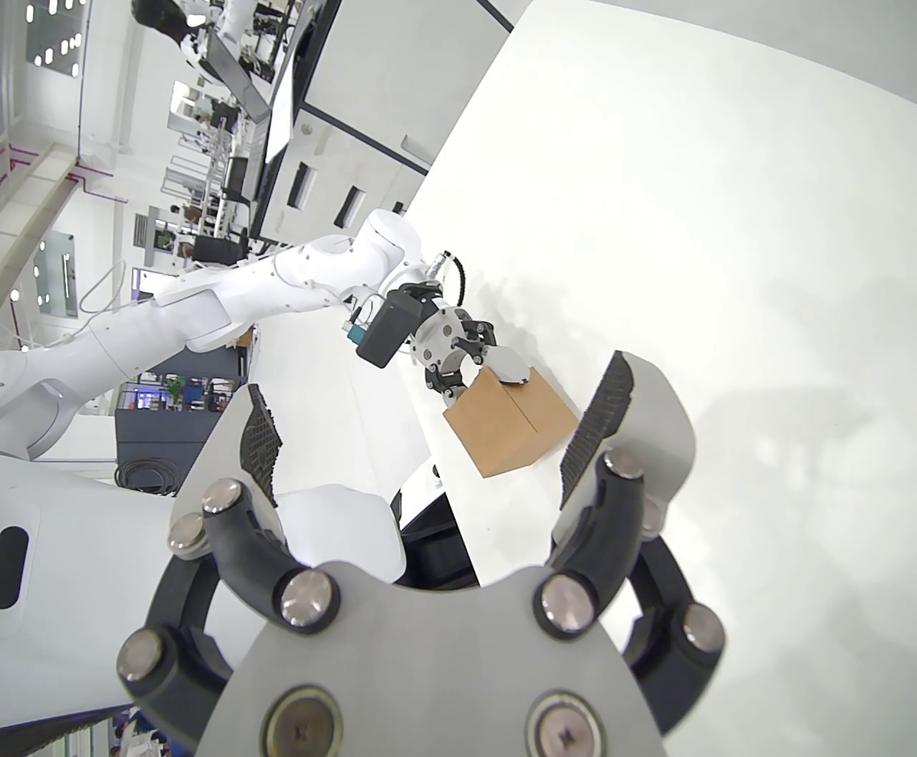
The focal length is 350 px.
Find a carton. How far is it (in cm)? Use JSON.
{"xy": [511, 429], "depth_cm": 31.9}
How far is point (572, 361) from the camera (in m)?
0.385
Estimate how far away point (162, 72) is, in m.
4.120
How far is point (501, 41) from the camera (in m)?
0.716
